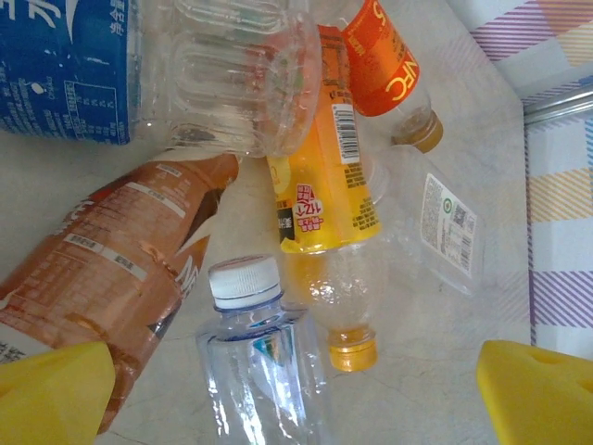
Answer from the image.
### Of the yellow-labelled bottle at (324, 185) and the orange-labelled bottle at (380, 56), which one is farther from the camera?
orange-labelled bottle

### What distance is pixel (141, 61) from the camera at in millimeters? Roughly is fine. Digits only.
121

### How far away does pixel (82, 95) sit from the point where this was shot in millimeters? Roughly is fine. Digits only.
119

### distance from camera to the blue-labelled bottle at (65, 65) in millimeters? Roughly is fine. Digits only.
114

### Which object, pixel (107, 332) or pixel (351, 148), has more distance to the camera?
pixel (351, 148)

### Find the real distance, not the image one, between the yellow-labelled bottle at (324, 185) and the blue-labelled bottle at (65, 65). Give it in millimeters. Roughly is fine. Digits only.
128

